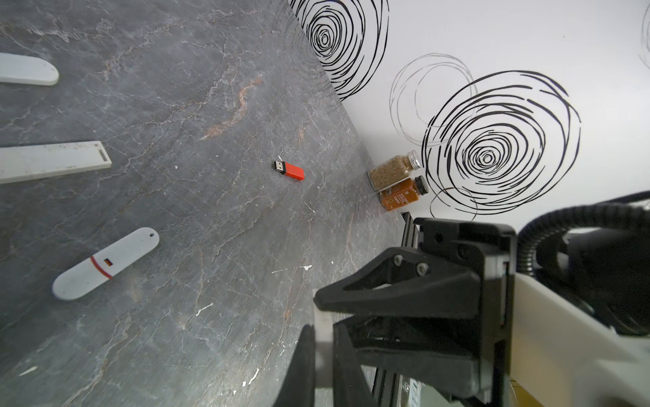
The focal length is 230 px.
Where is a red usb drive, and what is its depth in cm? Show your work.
Location: (289, 170)
Opposite edges: (274, 164), (304, 175)
Size in the image = √((304 - 274)² + (175 - 164)²) = 32 px
True size ≈ 4.8 cm
Depth = focal length · true size / size in the image = 230 · 4.8 / 32 = 34.5 cm
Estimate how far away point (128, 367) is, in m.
0.148
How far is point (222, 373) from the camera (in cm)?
18.7
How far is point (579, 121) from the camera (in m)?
0.477
